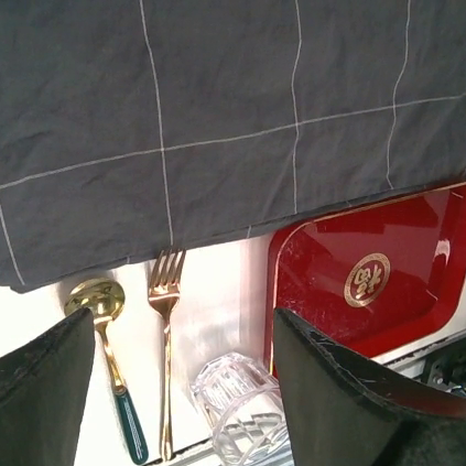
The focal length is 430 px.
the rose-gold fork seen at 164,285 distance along gripper axis:
4 inches
sideways move to the spoon seen at 103,296:
left by 2 inches
end effector to the spoon seen at 103,296 axial:
3 inches
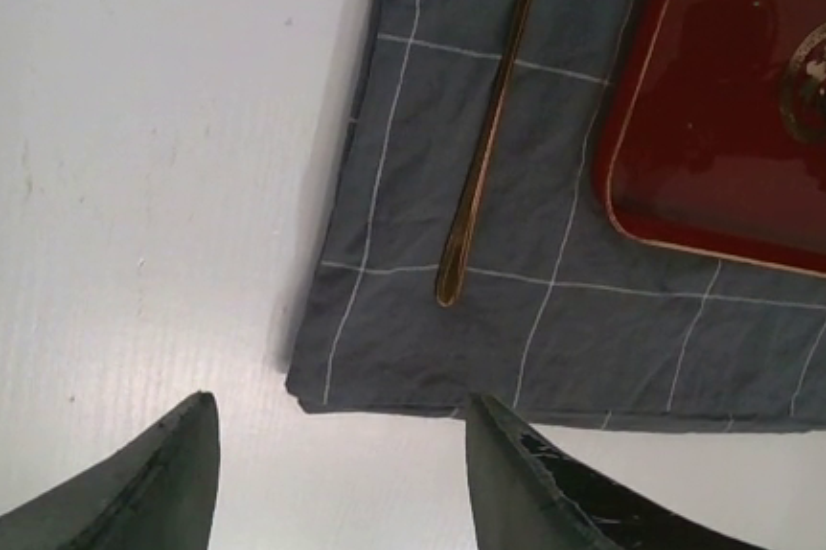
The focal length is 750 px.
the cloth seen at 589,326 distance along gripper axis:
5 inches
sideways move to the tray seen at 780,133:
right by 8 inches
end effector to the tray seen at 780,133 axial:
8 inches
